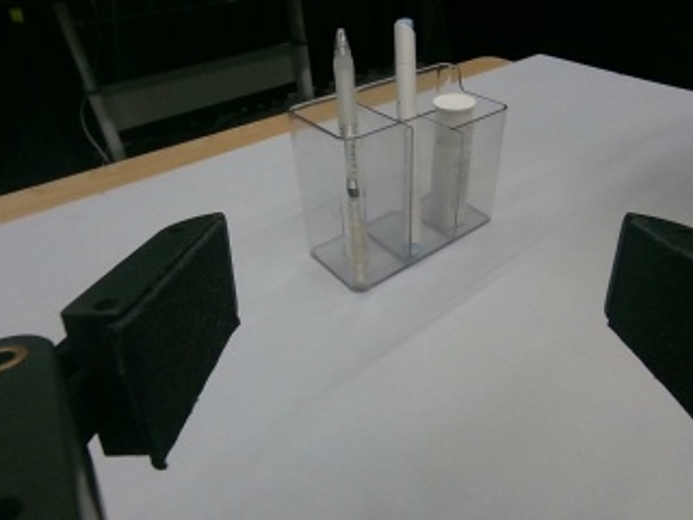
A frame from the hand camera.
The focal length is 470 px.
### How far into the scene is the point at <85, 196>, counting from the camera (centimetres)? Number only.
45.5

### Give me the range from the camera to the point at <157, 252>. (Unit: centimetres) Number only.
8.6

### Which of the point at <655, 200> and the point at <83, 323> is at the front, depth-wise?
point at <83, 323>

### is the point at <81, 146> nearer to camera compared to the point at <321, 139>
Answer yes or no.
no

### I'd like the distance from the camera to the point at <215, 300>. (Unit: centimetres) Number only.
9.3

### distance the point at <321, 139> and the point at <215, 300>
(Unit: centimetres) Number only.
17.1

